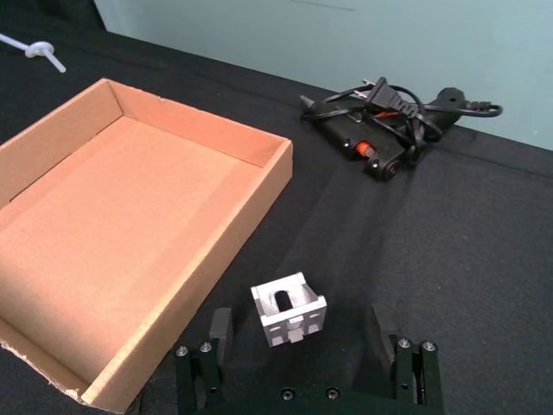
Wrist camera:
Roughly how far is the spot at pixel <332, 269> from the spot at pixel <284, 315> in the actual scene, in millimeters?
71 mm
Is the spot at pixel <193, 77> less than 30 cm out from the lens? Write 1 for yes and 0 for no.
0
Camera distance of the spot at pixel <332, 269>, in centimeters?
23.5 cm
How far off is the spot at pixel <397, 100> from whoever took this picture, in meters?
0.275 m
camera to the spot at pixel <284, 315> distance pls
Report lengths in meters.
0.175 m
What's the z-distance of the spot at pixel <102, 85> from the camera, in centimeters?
31.6 cm
